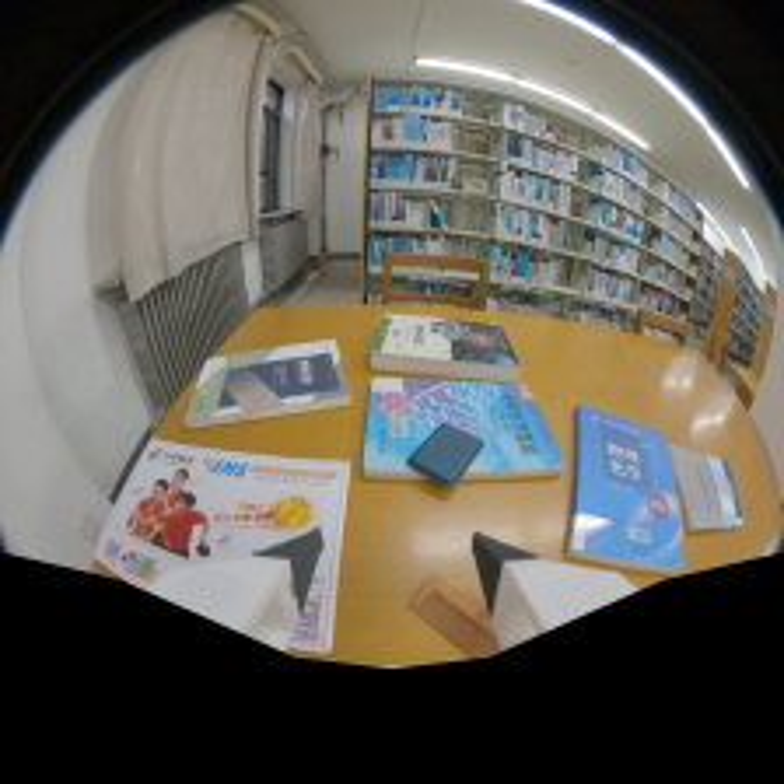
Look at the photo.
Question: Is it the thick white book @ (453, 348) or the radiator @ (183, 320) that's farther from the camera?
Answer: The radiator.

